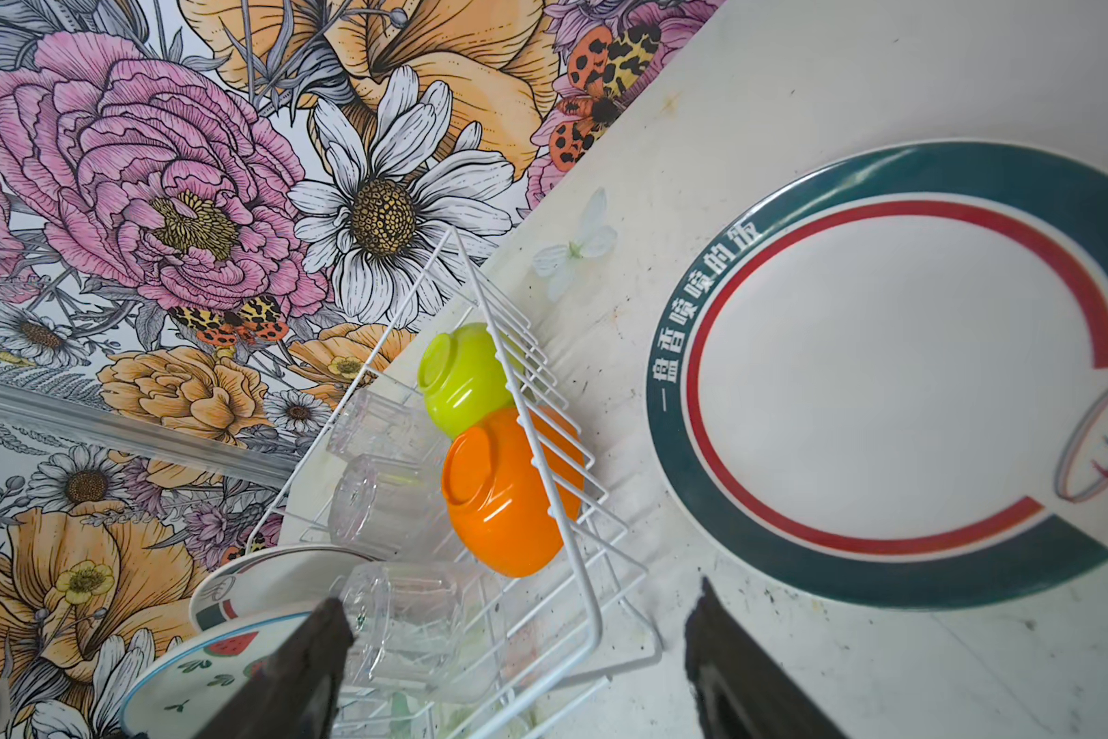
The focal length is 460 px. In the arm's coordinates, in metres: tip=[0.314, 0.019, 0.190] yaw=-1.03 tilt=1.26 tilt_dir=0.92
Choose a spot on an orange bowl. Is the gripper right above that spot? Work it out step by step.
Orange bowl: at (495, 494)
Spot straight below the gripper: (838, 662)
Offset right in the image: about -0.139 m
Offset up in the image: about 0.089 m
Image right, in the arm's axes = (cos(yaw), sin(yaw)) = (cos(-1.03), sin(-1.03)) = (0.515, -0.857)
Image up, in the arm's axes = (-sin(yaw), cos(yaw)) = (0.857, 0.515)
Move = offset right * image right + offset up * image up = -0.139 * (0.515, -0.857) + 0.089 * (0.857, 0.515) = (0.005, 0.165) m
Goal = tip + move = (0.314, 0.019) + (0.005, 0.165) = (0.319, 0.184) m
Distance to move = sqrt(0.005^2 + 0.165^2) = 0.165 m
Lined up (within 0.02 m)? 0.165 >= 0.02, so no
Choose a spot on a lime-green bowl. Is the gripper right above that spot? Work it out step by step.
Lime-green bowl: at (463, 378)
Spot straight below the gripper: (838, 662)
Offset right in the image: about -0.185 m
Offset up in the image: about 0.194 m
Image right, in the arm's axes = (cos(yaw), sin(yaw)) = (cos(-1.03), sin(-1.03)) = (0.515, -0.857)
Image up, in the arm's axes = (-sin(yaw), cos(yaw)) = (0.857, 0.515)
Move = offset right * image right + offset up * image up = -0.185 * (0.515, -0.857) + 0.194 * (0.857, 0.515) = (0.071, 0.258) m
Goal = tip + move = (0.314, 0.019) + (0.071, 0.258) = (0.385, 0.277) m
Distance to move = sqrt(0.071^2 + 0.258^2) = 0.268 m
Lined up (within 0.02 m)? 0.268 >= 0.02, so no
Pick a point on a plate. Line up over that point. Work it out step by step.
Plate: at (918, 366)
Spot straight below the gripper: (838, 662)
Offset right in the image: about 0.074 m
Offset up in the image: about 0.099 m
Image right, in the arm's axes = (cos(yaw), sin(yaw)) = (cos(-1.03), sin(-1.03)) = (0.515, -0.857)
Image up, in the arm's axes = (-sin(yaw), cos(yaw)) = (0.857, 0.515)
Move = offset right * image right + offset up * image up = 0.074 * (0.515, -0.857) + 0.099 * (0.857, 0.515) = (0.123, -0.012) m
Goal = tip + move = (0.314, 0.019) + (0.123, -0.012) = (0.437, 0.007) m
Distance to move = sqrt(0.123^2 + (-0.012)^2) = 0.124 m
Lined up to begin with (within 0.02 m)? 0.124 >= 0.02, so no
